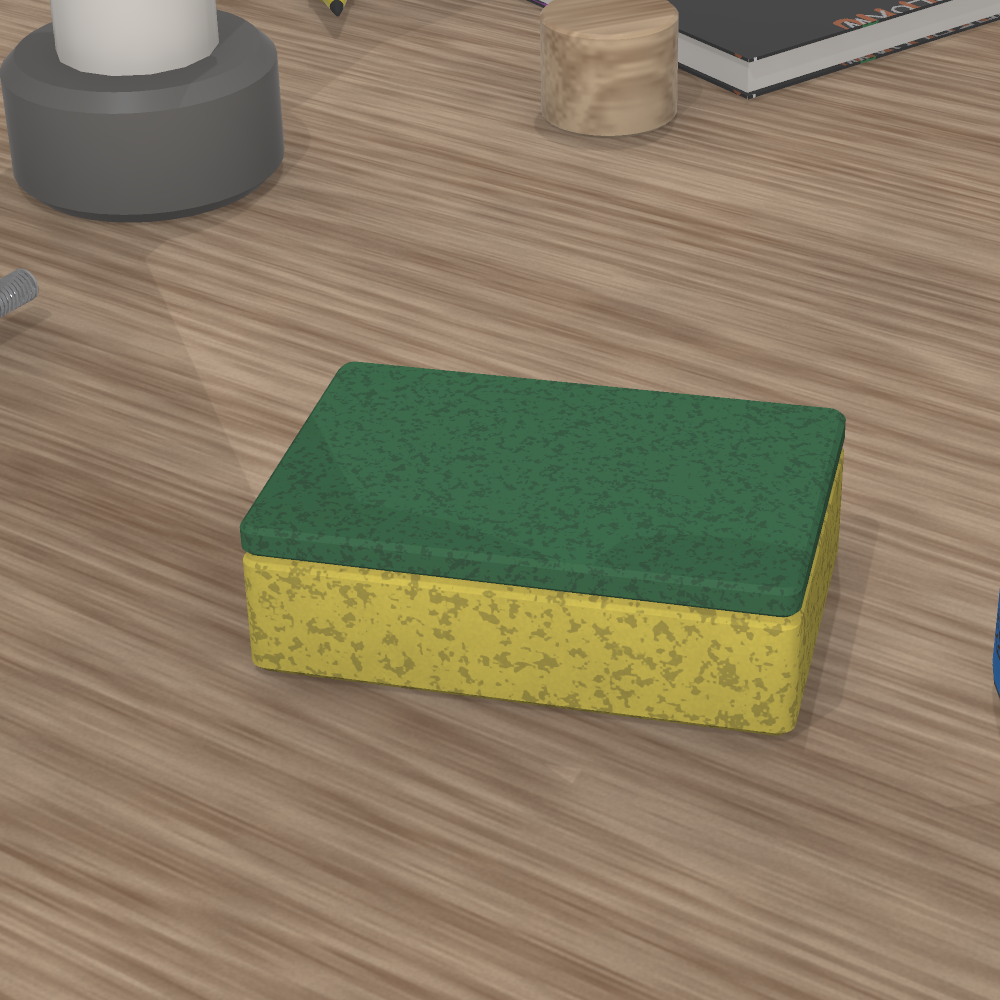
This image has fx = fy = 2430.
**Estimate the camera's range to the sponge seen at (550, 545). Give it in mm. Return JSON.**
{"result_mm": 421}

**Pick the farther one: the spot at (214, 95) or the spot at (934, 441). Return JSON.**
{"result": "spot at (214, 95)"}

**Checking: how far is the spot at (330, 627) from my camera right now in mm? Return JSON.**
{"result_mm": 434}

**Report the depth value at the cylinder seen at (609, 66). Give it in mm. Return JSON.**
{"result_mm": 642}

